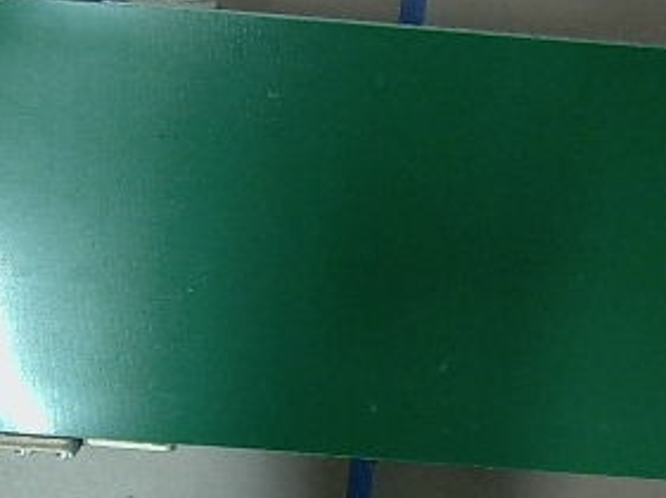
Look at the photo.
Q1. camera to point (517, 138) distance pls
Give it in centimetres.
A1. approx. 37.9 centimetres

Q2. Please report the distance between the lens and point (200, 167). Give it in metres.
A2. approx. 0.372 metres

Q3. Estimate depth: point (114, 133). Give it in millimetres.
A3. approx. 369 millimetres

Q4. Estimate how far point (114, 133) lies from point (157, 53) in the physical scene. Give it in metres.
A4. approx. 0.030 metres

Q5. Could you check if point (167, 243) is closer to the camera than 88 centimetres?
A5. yep

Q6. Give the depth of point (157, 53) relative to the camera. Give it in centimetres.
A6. approx. 36.8 centimetres

